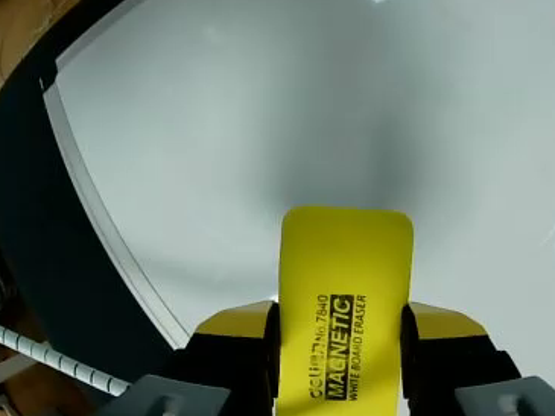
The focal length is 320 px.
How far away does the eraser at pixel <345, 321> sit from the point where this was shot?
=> 0.097 metres
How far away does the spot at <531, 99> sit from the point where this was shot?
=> 0.180 metres
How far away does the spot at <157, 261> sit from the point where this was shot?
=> 0.203 metres
